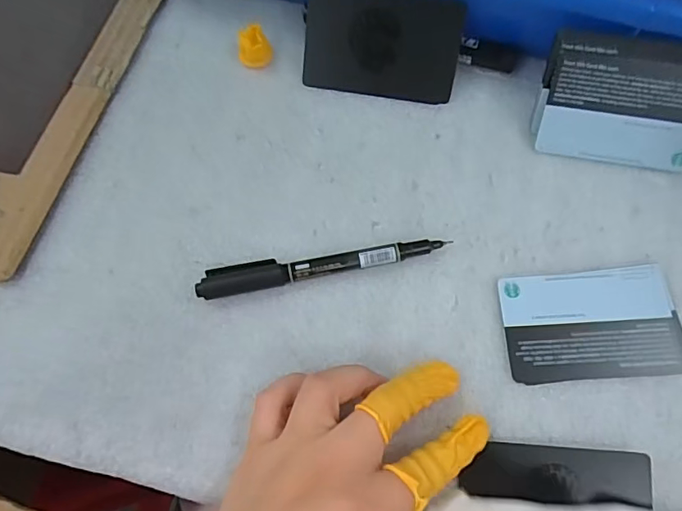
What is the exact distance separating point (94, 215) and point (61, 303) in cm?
5.1

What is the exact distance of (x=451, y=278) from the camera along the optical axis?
0.873 feet

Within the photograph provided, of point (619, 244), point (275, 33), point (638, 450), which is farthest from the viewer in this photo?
point (275, 33)

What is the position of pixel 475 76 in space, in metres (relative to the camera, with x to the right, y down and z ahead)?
(0.082, -0.110, 0.306)

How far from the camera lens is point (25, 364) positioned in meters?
0.247

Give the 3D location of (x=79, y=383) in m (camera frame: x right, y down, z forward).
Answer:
(-0.130, 0.064, 0.248)

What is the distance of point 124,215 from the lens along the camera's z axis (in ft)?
0.915

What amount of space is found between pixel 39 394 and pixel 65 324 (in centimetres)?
3.5

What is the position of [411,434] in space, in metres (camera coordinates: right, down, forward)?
(0.034, 0.086, 0.239)

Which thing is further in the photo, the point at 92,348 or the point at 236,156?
the point at 236,156

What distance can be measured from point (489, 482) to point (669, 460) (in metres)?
0.085

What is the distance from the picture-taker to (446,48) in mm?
287

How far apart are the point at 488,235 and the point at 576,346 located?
72 millimetres

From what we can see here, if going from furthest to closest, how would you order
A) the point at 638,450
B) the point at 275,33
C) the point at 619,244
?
the point at 275,33, the point at 619,244, the point at 638,450

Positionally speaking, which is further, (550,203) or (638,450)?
(550,203)

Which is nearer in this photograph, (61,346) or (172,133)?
(61,346)

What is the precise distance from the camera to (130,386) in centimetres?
25.0

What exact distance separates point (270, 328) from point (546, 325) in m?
0.142

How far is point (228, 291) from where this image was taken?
0.258 metres

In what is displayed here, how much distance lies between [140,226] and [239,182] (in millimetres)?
60

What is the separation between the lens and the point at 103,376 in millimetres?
250

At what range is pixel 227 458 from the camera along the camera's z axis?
0.242m

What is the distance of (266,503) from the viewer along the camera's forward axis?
0.681 feet
